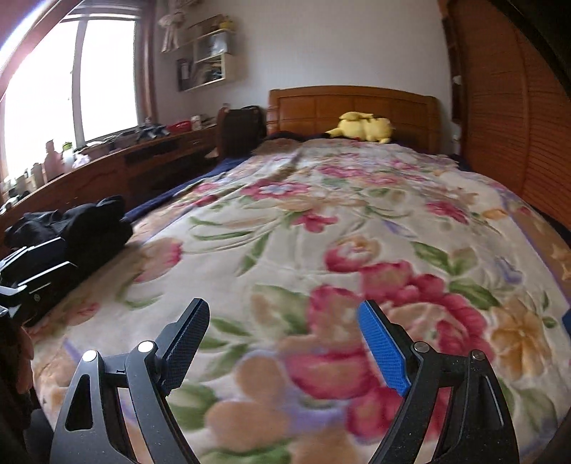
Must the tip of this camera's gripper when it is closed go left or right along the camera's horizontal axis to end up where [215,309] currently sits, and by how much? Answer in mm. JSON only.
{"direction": "left", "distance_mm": 93}

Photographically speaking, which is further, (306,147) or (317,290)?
(306,147)

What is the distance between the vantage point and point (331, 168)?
88.4cm

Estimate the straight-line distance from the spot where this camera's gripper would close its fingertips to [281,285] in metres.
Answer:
0.184

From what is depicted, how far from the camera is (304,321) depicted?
0.254 metres

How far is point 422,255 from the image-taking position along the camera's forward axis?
1.112 feet

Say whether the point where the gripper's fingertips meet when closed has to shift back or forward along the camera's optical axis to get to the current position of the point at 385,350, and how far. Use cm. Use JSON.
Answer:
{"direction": "back", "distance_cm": 5.1}

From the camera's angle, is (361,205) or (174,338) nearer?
(174,338)

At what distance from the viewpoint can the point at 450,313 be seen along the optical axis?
22.9cm

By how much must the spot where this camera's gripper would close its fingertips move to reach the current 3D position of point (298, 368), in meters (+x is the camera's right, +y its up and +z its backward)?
(0.012, -0.090, -0.071)

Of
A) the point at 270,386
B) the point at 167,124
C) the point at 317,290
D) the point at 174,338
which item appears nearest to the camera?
the point at 174,338

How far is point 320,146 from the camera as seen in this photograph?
1.291 metres

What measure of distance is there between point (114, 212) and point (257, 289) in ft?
1.294

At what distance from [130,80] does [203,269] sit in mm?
1943

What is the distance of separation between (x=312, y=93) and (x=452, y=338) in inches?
72.15

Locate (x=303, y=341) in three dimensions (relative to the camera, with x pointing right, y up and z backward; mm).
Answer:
(20, -108, -229)

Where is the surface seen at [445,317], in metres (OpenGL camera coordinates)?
(0.211, -0.099, -0.226)

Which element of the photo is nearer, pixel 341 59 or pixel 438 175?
pixel 438 175

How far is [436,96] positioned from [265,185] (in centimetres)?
168.4

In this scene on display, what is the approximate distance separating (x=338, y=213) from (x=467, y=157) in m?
1.280

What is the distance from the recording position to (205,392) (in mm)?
173

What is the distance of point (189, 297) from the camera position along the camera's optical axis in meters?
0.295

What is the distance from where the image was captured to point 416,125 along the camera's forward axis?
1310mm

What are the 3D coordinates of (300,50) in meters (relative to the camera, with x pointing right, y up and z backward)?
(0.130, 1.611, -1.357)

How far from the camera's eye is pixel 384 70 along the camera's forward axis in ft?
4.082

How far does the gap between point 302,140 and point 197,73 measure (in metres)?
1.244

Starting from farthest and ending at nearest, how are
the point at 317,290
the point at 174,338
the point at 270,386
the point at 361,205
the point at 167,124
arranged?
the point at 167,124 > the point at 361,205 > the point at 317,290 > the point at 270,386 > the point at 174,338
